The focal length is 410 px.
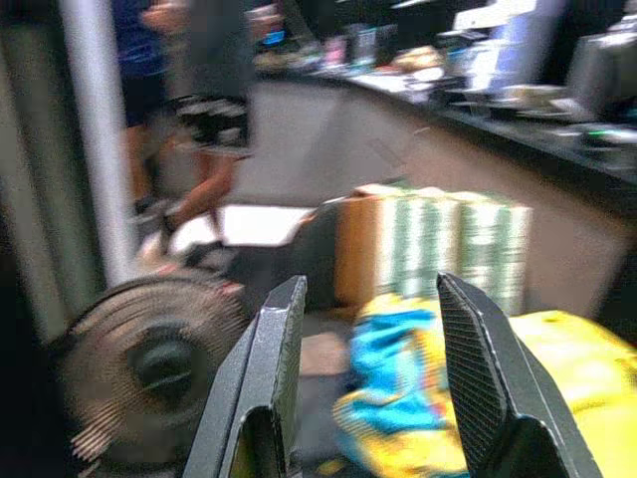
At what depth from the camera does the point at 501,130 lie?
0.885 meters

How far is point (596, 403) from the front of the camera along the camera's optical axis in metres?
0.292

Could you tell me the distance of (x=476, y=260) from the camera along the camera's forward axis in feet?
1.787

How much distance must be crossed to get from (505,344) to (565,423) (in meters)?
0.017

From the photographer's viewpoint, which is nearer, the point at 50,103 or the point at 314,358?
the point at 314,358

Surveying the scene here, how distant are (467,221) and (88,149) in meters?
0.919

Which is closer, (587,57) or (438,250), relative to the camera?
(438,250)

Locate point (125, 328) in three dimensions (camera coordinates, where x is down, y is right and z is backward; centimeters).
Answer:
(13.7, -30.4, -62.2)

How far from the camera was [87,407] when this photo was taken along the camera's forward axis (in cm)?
62.4

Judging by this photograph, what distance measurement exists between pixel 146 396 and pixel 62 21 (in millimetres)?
823

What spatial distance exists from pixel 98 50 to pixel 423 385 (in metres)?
1.119

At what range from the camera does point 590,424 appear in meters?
0.280

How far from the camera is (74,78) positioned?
3.075ft

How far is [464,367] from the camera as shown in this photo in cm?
8.7

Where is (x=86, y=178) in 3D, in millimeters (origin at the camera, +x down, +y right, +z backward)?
(-149, -595, -1011)

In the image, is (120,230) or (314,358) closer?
(314,358)

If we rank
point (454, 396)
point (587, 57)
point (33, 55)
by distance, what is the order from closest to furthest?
point (454, 396) → point (33, 55) → point (587, 57)

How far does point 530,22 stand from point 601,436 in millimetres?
1293

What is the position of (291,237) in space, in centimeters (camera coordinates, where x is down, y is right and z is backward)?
(-0.1, -4.9, -60.5)

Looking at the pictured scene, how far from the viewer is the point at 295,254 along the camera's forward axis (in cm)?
59.7

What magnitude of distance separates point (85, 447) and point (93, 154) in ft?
2.284

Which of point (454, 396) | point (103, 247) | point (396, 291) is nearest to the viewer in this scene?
point (454, 396)

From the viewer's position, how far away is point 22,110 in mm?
829
